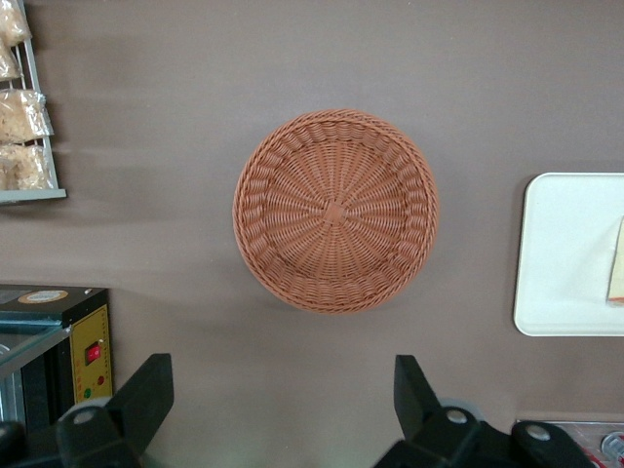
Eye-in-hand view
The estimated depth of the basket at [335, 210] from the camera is 58.4 centimeters.
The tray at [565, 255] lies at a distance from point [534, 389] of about 23.7 centimeters.
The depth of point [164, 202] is 59.5 centimeters.
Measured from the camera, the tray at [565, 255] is 60.5 centimeters away.
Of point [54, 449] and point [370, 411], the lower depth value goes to point [54, 449].
